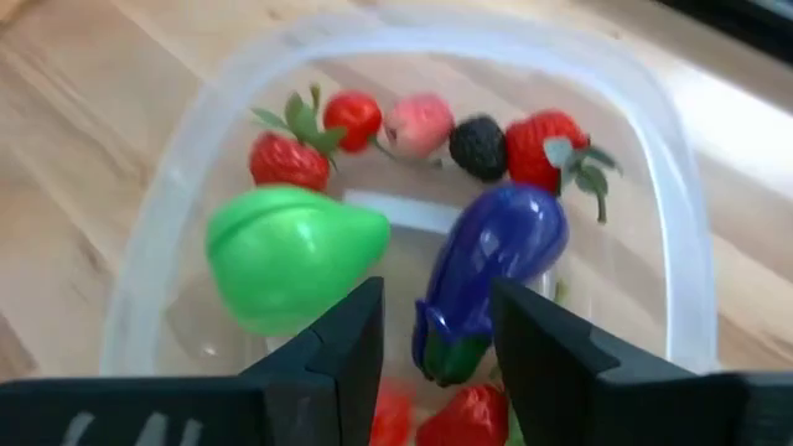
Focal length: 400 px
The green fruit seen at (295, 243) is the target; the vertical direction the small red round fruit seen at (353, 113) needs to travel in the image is down.
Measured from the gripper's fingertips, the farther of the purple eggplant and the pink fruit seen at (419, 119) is the pink fruit.
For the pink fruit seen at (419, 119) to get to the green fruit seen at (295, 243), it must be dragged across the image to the left.
